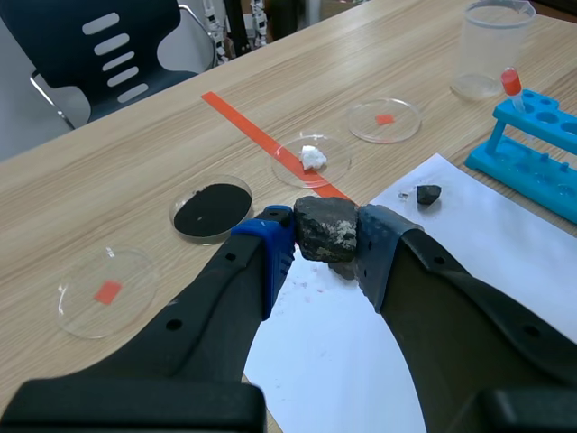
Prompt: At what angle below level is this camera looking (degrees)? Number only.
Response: 49

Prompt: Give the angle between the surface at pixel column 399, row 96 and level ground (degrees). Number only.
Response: 0

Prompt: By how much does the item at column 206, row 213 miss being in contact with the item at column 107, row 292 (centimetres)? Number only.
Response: 7.0

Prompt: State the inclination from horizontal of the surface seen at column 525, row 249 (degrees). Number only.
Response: 1

